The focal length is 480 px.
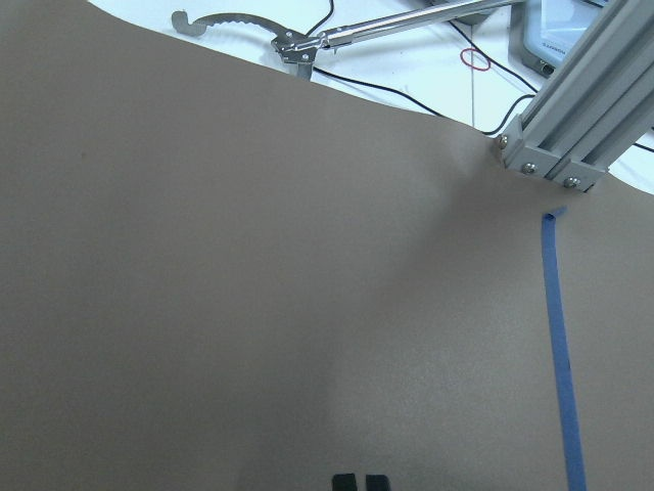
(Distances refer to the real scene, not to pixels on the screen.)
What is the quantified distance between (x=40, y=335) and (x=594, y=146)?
324mm

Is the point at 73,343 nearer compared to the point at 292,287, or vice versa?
the point at 73,343

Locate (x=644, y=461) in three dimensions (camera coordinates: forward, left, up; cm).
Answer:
(23.7, -15.9, -10.7)

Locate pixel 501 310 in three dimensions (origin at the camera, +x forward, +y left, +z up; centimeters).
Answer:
(26.6, -9.7, -3.5)

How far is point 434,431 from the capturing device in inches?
8.62

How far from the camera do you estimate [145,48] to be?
0.307m

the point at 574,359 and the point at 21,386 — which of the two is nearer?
the point at 21,386

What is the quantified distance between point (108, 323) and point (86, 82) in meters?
0.156

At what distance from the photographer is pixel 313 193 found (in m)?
0.277

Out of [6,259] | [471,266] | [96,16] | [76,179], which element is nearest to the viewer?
[6,259]

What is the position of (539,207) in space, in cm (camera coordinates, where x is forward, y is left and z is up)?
(31.8, -14.1, 2.8)

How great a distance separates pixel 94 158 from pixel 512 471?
0.260 meters

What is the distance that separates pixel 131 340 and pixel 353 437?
0.106 m

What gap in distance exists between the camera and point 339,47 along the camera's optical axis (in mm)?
510

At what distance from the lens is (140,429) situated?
7.46 inches

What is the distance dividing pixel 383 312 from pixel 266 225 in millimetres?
78

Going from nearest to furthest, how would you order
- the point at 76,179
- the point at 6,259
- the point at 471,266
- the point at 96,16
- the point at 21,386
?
the point at 21,386 → the point at 6,259 → the point at 76,179 → the point at 471,266 → the point at 96,16

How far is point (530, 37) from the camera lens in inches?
23.80

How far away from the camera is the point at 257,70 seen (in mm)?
323

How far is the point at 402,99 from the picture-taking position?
51.9 cm

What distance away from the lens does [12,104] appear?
25.8 cm

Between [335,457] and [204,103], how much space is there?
216 mm

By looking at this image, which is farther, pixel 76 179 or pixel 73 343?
pixel 76 179
